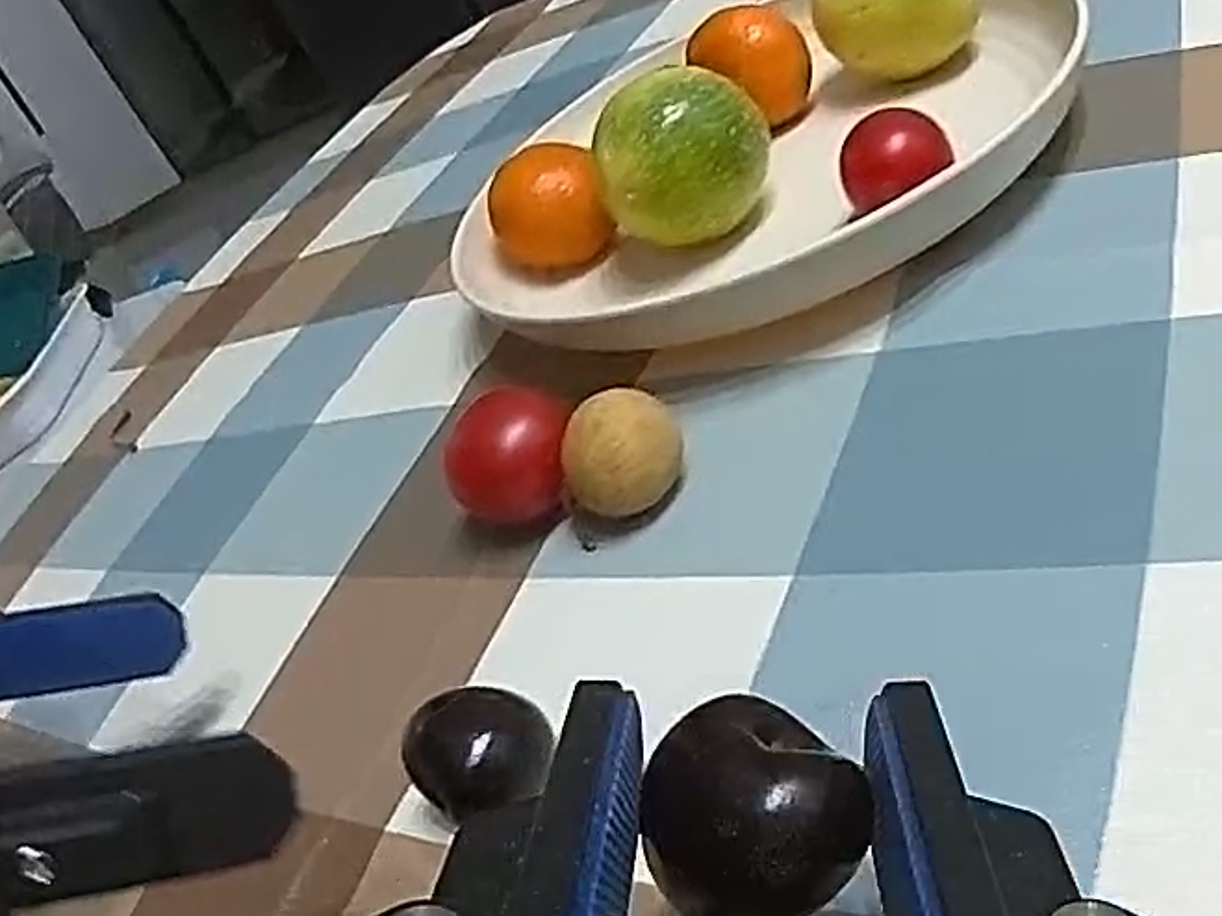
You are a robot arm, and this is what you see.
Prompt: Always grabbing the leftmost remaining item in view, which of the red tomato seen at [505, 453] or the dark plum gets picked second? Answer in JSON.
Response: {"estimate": "the dark plum"}

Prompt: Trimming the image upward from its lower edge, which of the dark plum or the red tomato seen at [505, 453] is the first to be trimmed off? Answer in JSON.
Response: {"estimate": "the dark plum"}

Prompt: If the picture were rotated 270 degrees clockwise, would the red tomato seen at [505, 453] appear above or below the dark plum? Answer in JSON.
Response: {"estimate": "below"}

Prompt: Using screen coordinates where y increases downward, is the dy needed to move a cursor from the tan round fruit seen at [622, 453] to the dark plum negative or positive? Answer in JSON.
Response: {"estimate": "positive"}

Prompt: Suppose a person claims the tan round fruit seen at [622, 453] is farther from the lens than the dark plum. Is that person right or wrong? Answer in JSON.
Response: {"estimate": "right"}

